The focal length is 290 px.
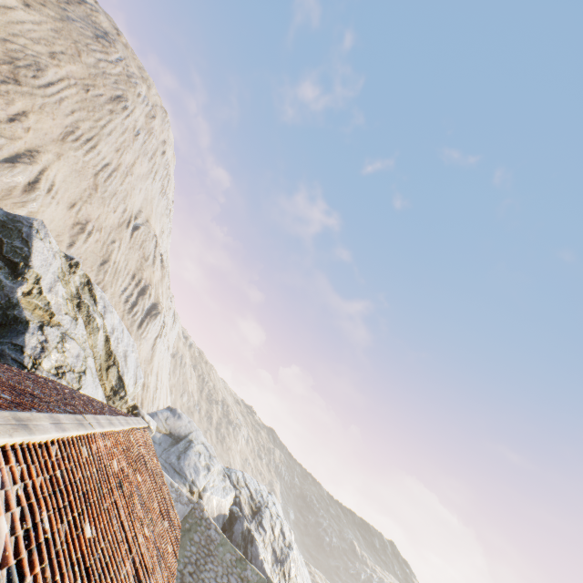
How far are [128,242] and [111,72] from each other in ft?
101

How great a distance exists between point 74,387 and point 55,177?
30895mm

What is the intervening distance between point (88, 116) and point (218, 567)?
5391 centimetres

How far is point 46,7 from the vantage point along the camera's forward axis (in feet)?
131

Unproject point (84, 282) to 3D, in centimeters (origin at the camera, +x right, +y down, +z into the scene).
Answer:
(-1241, -52, 1745)

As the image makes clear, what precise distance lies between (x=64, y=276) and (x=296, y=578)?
3062 cm

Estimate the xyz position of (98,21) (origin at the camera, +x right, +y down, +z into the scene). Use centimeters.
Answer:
(-3612, -5064, 5466)

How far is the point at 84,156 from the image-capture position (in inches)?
1540

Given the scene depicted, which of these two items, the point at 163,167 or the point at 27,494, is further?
the point at 163,167

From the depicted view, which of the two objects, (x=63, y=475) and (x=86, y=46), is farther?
(x=86, y=46)

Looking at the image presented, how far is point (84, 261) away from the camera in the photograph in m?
34.9

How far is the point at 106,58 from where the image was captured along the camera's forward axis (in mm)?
49938

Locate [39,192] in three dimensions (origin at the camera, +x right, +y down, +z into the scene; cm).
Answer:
(-2530, -993, 2928)

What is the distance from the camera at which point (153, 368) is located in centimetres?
4356

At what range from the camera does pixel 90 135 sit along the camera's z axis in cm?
4109

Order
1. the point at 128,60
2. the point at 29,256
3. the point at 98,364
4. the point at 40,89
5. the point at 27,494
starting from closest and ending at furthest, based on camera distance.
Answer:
the point at 27,494 < the point at 29,256 < the point at 98,364 < the point at 40,89 < the point at 128,60

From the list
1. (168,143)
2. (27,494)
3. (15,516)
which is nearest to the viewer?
(15,516)

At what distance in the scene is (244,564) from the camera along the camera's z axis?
17750mm

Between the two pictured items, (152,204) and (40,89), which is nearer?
(40,89)

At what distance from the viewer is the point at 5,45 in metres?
31.2

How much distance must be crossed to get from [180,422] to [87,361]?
12358mm

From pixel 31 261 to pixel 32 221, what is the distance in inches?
98.2

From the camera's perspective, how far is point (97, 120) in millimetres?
43250
